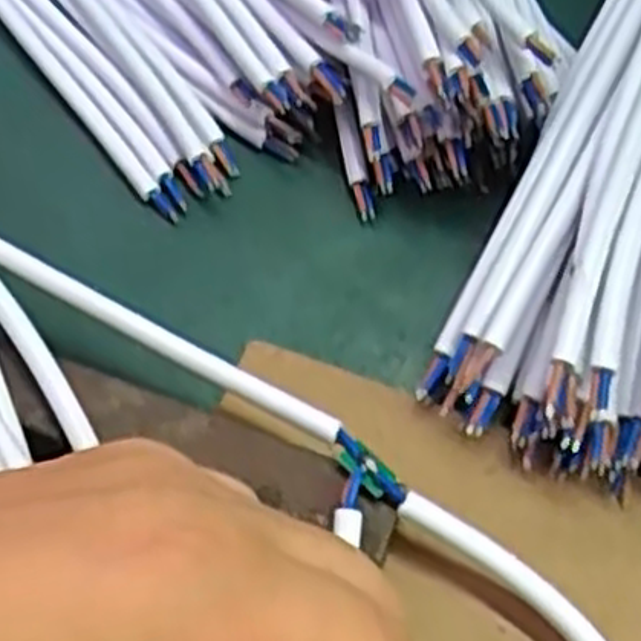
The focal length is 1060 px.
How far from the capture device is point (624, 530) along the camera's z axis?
0.865ft

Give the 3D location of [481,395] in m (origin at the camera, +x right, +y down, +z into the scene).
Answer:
(0.039, 0.017, 0.266)

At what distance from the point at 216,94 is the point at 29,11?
76mm

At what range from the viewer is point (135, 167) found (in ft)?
1.03

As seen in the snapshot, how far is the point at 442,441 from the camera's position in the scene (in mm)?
273

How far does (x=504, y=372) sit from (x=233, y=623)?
109 millimetres

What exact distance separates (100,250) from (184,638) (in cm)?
16.2

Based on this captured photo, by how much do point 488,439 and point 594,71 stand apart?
102mm

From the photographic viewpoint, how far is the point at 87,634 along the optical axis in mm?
174

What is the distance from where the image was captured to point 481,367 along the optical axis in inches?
10.43

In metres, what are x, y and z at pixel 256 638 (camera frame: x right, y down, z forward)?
(-0.011, 0.051, 0.181)

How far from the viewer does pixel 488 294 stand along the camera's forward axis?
0.869 ft

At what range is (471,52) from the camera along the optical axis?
0.27 m

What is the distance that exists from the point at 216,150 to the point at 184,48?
37 mm

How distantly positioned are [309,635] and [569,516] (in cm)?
10.1

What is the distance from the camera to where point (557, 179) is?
271 millimetres

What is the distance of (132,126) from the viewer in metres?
0.32

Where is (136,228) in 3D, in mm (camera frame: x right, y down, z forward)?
(-55, -28, 315)
